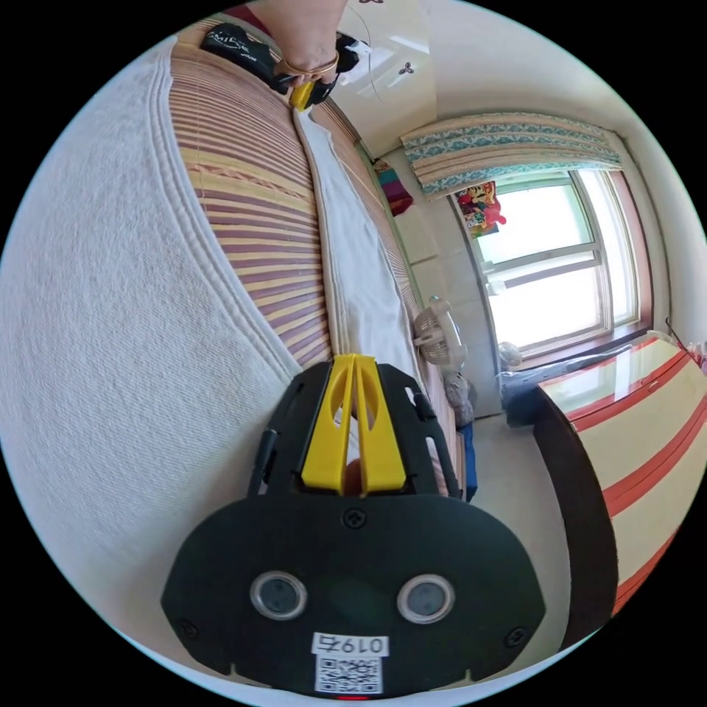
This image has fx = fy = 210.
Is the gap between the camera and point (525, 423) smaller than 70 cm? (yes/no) no
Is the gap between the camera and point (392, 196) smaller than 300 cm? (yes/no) yes
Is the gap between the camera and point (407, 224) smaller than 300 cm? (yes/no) yes
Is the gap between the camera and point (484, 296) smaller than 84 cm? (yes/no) no
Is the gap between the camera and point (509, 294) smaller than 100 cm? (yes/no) no
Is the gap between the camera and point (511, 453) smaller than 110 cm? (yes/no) no
